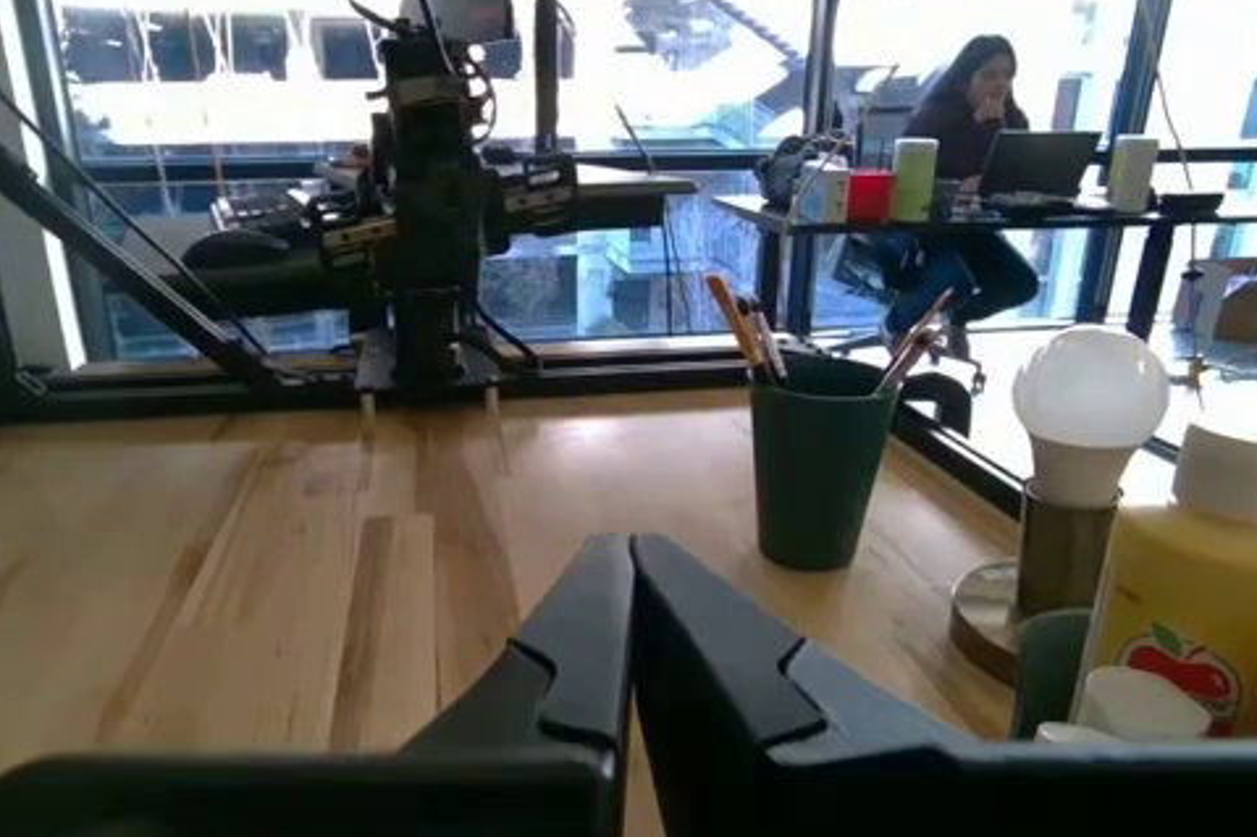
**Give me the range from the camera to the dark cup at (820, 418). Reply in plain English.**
Its depth is about 436mm.

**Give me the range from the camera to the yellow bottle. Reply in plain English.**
Its depth is about 213mm.

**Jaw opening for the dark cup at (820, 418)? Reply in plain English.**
It measures about 65mm.

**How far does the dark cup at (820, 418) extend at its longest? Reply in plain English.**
It comes to about 120mm.

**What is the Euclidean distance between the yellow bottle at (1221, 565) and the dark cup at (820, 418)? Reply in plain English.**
Roughly 228mm.

